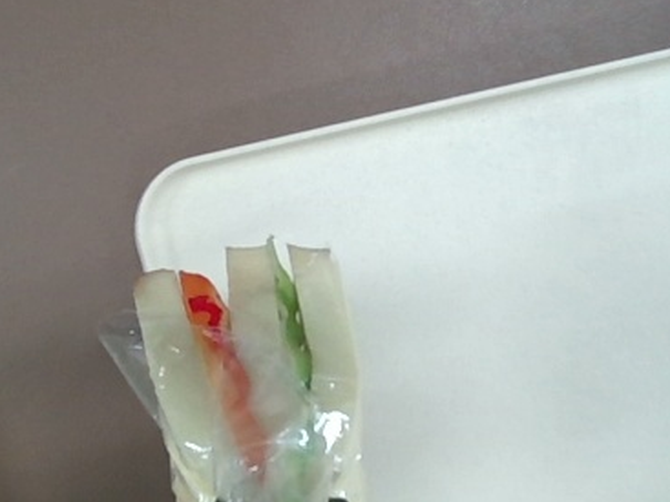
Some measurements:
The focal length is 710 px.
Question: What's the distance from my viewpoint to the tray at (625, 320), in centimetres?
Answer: 32 cm

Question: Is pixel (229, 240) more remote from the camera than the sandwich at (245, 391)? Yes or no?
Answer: yes

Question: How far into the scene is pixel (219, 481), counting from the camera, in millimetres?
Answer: 159 mm

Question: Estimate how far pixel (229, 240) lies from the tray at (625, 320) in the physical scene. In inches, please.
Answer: 7 in

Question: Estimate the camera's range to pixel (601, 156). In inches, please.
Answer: 12 in

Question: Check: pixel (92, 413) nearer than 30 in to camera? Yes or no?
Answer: yes

